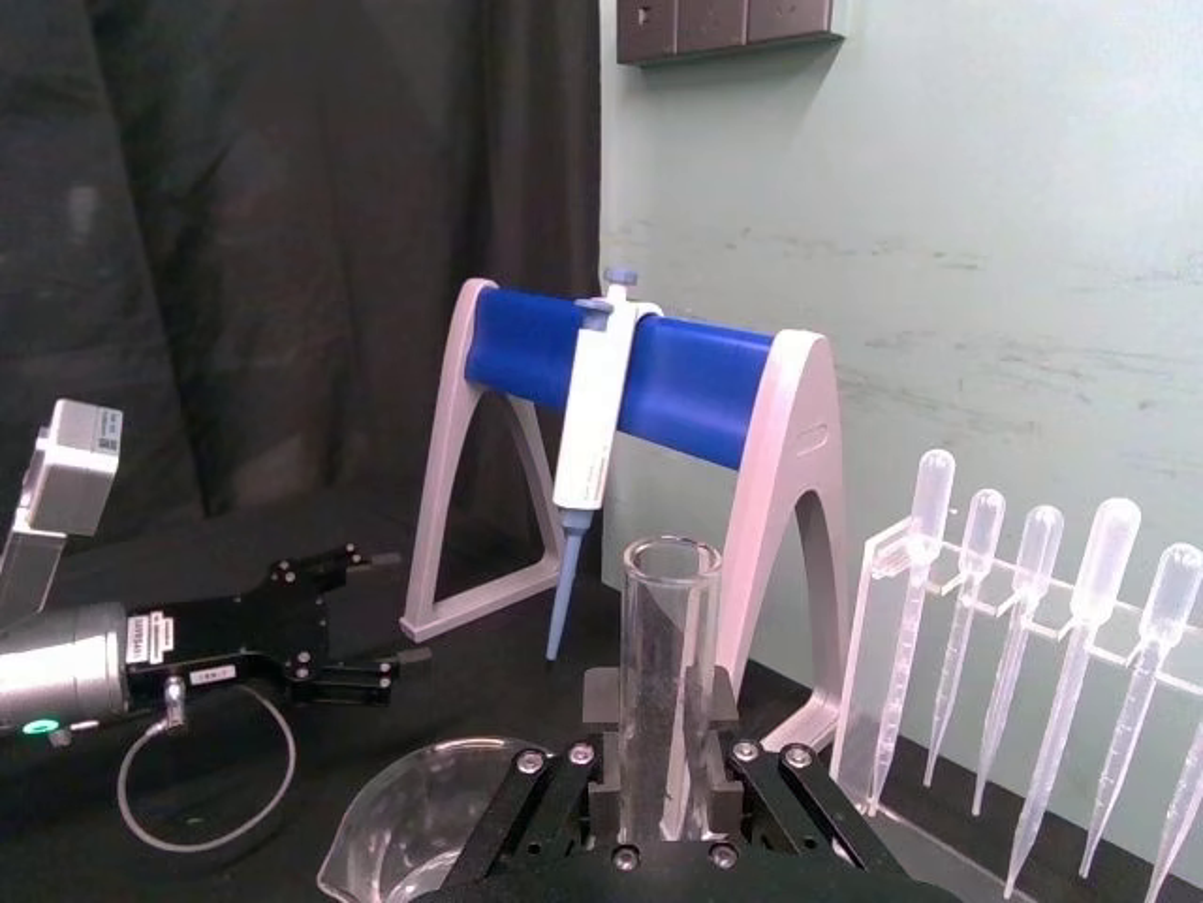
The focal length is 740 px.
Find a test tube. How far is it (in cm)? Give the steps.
Position in the image: (670, 591)
Edge pixels: (621, 688), (711, 693)
Span in the image = sqrt((711 - 621)**2 + (693 - 688)**2) = 90 px
True span ~ 1.7 cm
Distance from the camera = focal length * true span / span in the image = 740 * 1.7 / 90 = 14.0 cm
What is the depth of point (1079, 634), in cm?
29.3
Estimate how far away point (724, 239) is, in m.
0.837
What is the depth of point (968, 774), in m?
0.453
